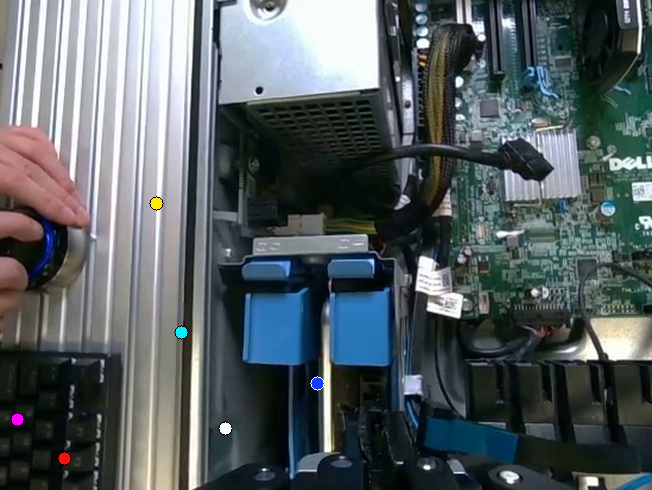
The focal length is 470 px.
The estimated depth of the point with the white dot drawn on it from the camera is 188 mm.
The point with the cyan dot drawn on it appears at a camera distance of 355 mm.
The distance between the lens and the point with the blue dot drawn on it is 190 mm.
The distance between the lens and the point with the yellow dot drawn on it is 376 mm.
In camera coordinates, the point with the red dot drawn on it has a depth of 319 mm.
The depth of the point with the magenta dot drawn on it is 330 mm.
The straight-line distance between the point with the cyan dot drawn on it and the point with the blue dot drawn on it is 196 mm.
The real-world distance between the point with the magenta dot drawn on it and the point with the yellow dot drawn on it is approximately 183 mm.
